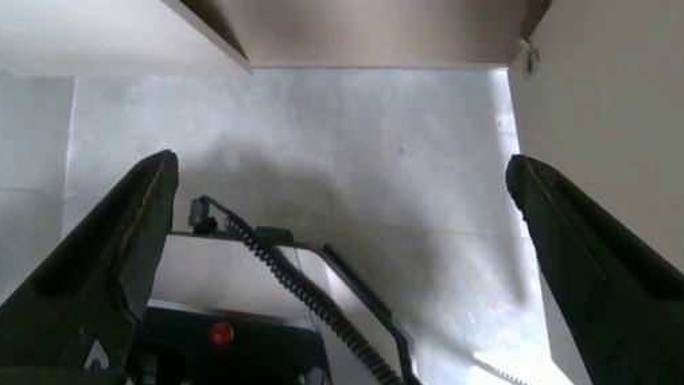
Q1. Which is closer: the spot at 264,240, the spot at 8,121?
a) the spot at 264,240
b) the spot at 8,121
A1. a

Q2. Estimate the true distance between the spot at 236,8 and the spot at 447,186.
a) 22.5 cm
b) 45.1 cm
A2. b

Q3. Camera-wise, the spot at 225,364 or the spot at 447,186, which is closer?
a) the spot at 225,364
b) the spot at 447,186
A3. a

Q4. i need the depth for the spot at 236,8
a) 39.0 cm
b) 68.2 cm
A4. b

Q5. i need the depth for the spot at 449,373
a) 74.3 cm
b) 51.9 cm
A5. a

